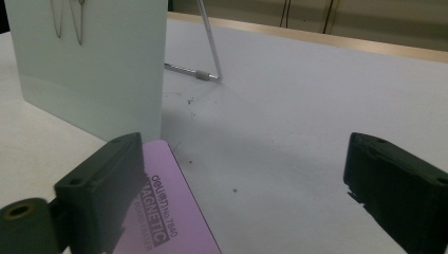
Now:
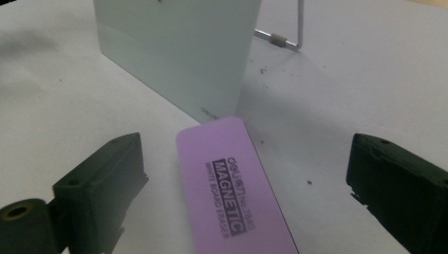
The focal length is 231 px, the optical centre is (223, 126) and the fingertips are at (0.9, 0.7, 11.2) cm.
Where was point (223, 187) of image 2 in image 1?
[147, 203]
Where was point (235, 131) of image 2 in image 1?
[159, 152]
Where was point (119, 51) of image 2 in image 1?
[44, 96]
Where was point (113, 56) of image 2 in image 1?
[38, 102]
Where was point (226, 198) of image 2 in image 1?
[150, 213]
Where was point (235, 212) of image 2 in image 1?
[158, 224]
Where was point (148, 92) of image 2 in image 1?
[76, 132]
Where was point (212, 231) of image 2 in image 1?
[135, 246]
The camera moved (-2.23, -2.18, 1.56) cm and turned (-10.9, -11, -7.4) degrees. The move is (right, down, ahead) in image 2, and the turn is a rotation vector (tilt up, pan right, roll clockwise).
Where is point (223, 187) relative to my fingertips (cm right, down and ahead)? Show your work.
In image 1: (147, 203)
Lens distortion: small
Without the rotation = (147, 203) rotated by (10.9, 11, 7.4) degrees = (190, 148)
Disparity in y = 148 - 187 = -39 px
Pixels from centre = 148 - 126 = 22 px
Depth = (focal length × move down - pixels from centre × move ahead) / disparity = (231 × (-2.18) - 22 × 1.56) / (-39) = (-503.58 - 34.32) / (-39) = -537.9 / (-39) = 13.8 cm
Right of the camera = (x - centre x) × depth / focal length = (223 - 223) × 13.8 / 231 = 0.0 cm
Down from the camera = (y - centre y) × depth / focal length = (187 - 126) × 13.8 / 231 = 3.6 cm
Offset = (right, down, depth) - fingertips = (0.0, 3.6, 13.8) - (0.9, 0.7, 11.2) = (-0.9, 2.9, 2.6) cm
Between the fingers? no
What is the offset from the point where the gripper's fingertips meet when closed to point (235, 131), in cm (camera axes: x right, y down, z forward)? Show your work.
In image 1: (159, 152)
Lens distortion: small
Without the rotation = (159, 152) rotated by (10.9, 11, 7.4) degrees = (205, 102)
Disparity in x = 205 - 235 = -30 px
Pixels from centre = 205 - 223 = -18 px
Depth = (focal length × move right - pixels from centre × move ahead) / disparity = (231 × (-2.23) - (-18) × 1.56) / (-30) = (-515.13 - (-28.08)) / (-30) = -487.05 / (-30) = 16.2 cm
Right of the camera = (x - centre x) × depth / focal length = (235 - 223) × 16.2 / 231 = 0.8 cm
Down from the camera = (y - centre y) × depth / focal length = (131 - 126) × 16.2 / 231 = 0.4 cm
Offset = (right, down, depth) - fingertips = (0.8, 0.4, 16.2) - (0.9, 0.7, 11.2) = (-0.1, -0.3, 5.0) cm
Between the fingers? no
